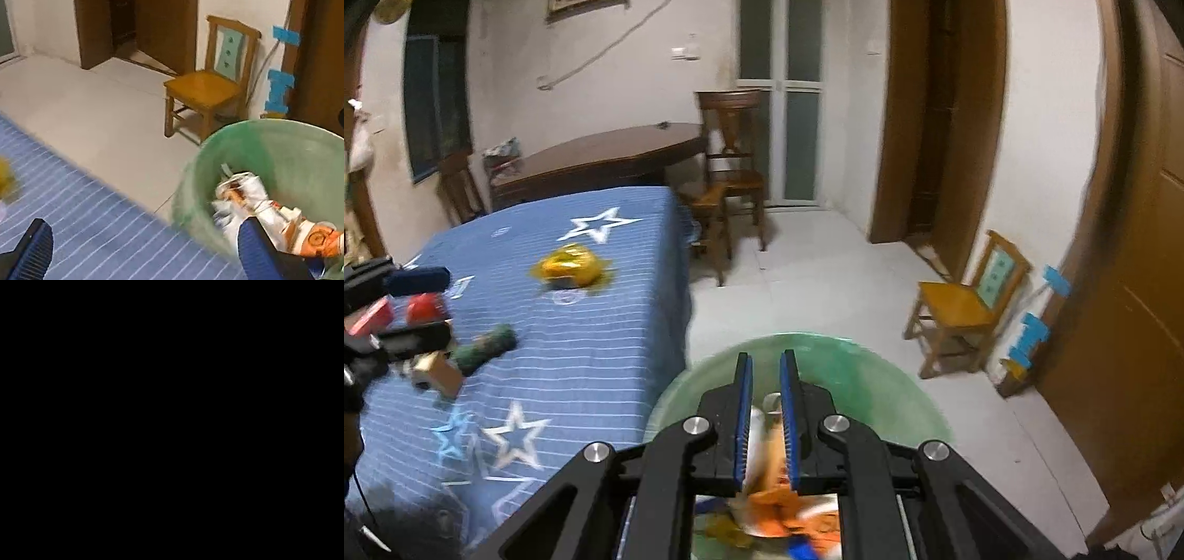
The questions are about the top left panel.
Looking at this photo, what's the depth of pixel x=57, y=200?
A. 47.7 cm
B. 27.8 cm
B.
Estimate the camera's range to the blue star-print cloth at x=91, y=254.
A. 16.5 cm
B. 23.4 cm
B.
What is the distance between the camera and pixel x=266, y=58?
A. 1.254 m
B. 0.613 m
A.
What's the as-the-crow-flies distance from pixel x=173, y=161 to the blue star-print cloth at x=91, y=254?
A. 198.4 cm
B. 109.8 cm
B.
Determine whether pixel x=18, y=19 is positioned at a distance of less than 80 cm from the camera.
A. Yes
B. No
B.
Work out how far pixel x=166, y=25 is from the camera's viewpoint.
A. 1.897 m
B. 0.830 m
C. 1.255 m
A.
